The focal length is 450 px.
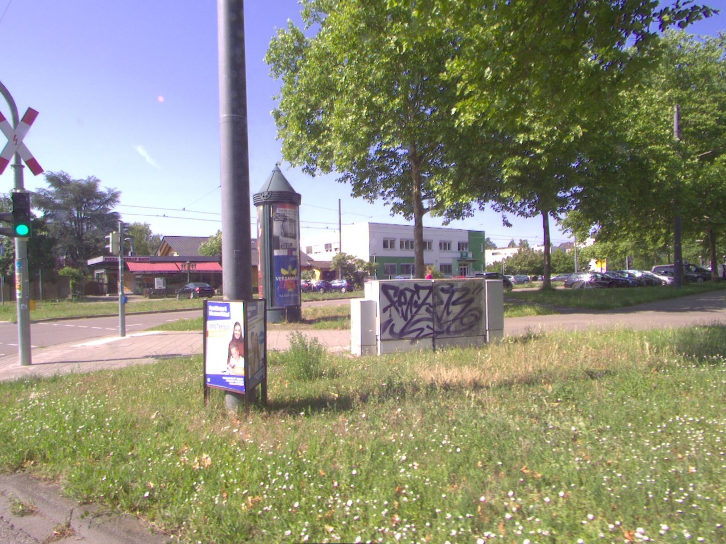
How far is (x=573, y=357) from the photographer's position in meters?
7.25

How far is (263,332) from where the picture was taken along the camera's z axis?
4890 millimetres

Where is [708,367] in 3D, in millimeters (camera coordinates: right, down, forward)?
(4613, 1234, 6232)

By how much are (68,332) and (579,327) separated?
15.4 meters

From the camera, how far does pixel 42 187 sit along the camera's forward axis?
6123cm

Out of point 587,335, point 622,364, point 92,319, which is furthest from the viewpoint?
point 92,319

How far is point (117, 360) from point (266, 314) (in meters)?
5.27

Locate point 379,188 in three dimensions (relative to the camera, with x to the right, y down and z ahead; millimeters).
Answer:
(922, -4715, 26295)

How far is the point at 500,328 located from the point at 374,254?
190 ft

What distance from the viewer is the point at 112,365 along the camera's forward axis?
7.78m

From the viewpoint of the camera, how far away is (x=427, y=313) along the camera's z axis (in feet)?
28.6

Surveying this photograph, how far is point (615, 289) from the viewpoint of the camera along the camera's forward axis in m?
29.5

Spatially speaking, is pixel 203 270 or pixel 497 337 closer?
pixel 497 337

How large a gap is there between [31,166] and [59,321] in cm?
1039

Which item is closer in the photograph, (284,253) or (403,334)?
(403,334)

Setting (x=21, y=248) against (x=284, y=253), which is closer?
(x=284, y=253)

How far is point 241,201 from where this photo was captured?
4.52 meters

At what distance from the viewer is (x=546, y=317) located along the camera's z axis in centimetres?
1610

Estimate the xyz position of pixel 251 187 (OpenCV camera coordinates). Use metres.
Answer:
(-1.20, -0.88, 4.74)

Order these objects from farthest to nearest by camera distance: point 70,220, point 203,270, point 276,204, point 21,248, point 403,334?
point 70,220, point 203,270, point 21,248, point 276,204, point 403,334

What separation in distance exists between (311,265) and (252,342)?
57781mm

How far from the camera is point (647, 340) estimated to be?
8.65 meters

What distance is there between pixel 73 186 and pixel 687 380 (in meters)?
78.0
